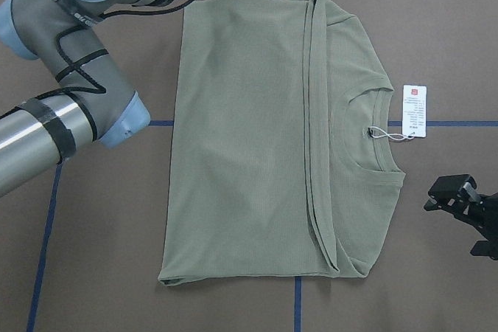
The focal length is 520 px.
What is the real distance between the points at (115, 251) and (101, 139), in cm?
22.2
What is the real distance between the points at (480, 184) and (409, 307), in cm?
24.1
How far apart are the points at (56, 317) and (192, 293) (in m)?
0.21
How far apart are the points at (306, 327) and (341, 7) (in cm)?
59.4
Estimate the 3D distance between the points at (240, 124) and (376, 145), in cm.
23.6
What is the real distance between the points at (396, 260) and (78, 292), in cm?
49.6
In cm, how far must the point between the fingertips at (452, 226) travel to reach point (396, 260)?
14.9
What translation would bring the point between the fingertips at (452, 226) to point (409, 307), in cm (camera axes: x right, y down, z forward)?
-4.0, 13.1, 9.4
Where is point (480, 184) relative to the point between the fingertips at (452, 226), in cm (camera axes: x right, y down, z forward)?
9.3, -5.6, 16.7
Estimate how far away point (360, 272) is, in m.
0.80
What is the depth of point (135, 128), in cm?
67.4
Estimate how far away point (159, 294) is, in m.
0.79
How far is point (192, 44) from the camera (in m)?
0.94
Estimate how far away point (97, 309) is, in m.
0.79
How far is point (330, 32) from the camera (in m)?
0.96
